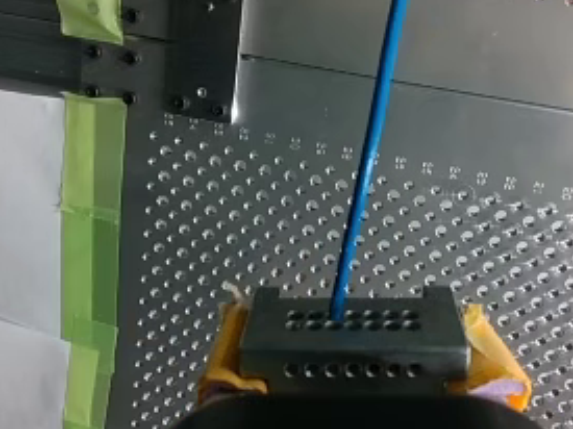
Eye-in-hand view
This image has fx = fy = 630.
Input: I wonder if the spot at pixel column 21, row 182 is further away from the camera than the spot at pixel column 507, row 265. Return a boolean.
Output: True
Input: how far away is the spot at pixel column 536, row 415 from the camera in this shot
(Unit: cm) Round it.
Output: 48
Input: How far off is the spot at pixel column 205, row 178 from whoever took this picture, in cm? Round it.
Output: 50
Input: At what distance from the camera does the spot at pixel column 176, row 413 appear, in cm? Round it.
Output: 56
